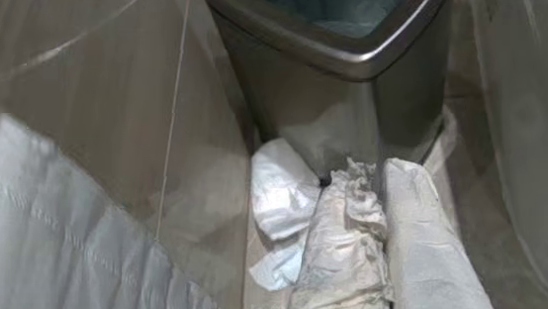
**I want the one farther from the camera, point (40, 197) or point (214, 77).**
point (214, 77)

**How far is point (24, 287) from where the picture was taken? In cm, please. Roughly is fine.**
20

**For this image, determine the depth of point (427, 99). In cm, please. Roughly is fine.**
75

**If you measured straight from point (24, 287) to point (427, 99) with a ruler, what would you get? In cm, please. Roughly is fine.**
62

**Check whether the distance from the camera to point (82, 251) exceeds 50 centimetres.**
No

**What is the distance between the camera and point (356, 78)? In cm, please. Roughly is fine.**
60

